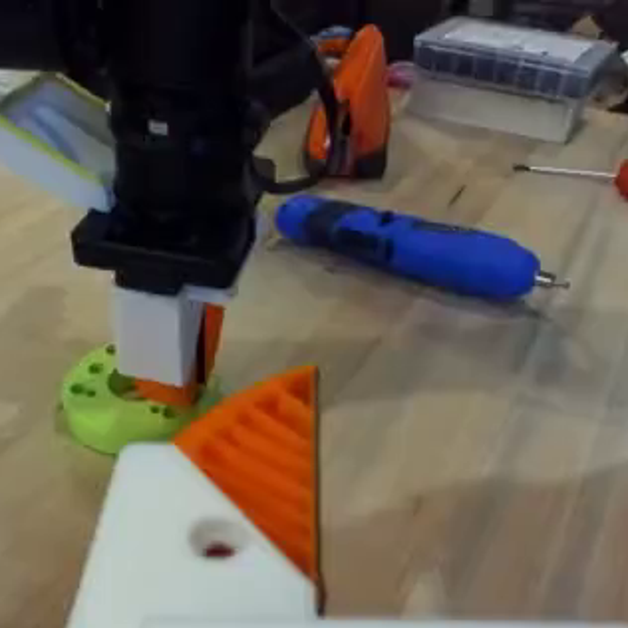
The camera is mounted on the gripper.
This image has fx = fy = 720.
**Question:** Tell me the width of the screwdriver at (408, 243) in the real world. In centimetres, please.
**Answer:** ~4.6 centimetres

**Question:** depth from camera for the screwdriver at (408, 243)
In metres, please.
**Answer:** ~0.528 metres

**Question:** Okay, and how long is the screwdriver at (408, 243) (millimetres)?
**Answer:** ~216 millimetres

